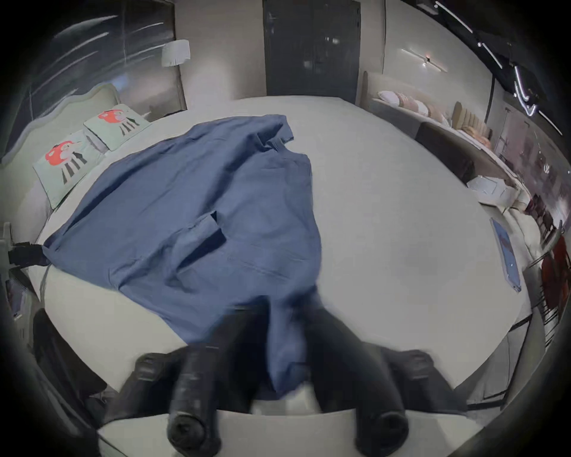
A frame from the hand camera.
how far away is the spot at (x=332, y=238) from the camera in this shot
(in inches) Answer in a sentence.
The camera is 6.4 inches from the spot at (x=332, y=238).
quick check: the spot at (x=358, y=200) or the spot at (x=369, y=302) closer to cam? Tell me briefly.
Closer: the spot at (x=369, y=302)
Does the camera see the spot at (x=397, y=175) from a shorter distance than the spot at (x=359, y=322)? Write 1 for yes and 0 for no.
0
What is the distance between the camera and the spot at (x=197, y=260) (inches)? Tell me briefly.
5.2 inches from the camera.
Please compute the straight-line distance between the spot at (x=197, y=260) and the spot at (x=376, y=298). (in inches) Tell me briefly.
Looks like 6.2 inches.
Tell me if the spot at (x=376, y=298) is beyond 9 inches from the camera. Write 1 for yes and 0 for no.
0
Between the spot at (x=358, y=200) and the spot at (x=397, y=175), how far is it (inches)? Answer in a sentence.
My estimate is 5.0 inches.
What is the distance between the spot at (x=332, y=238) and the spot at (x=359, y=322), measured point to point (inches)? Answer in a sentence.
They're about 3.3 inches apart.
